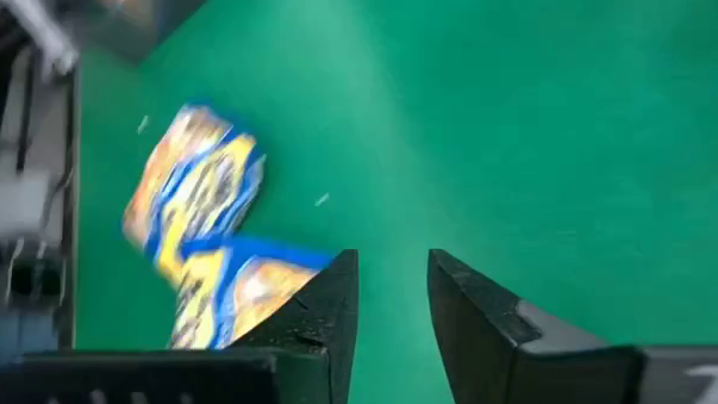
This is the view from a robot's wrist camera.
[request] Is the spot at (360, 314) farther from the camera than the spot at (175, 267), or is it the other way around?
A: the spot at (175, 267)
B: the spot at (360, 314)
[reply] A
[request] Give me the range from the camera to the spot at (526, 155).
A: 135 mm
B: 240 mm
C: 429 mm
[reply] B
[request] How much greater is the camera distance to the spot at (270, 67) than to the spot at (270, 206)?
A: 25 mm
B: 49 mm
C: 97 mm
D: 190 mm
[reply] B
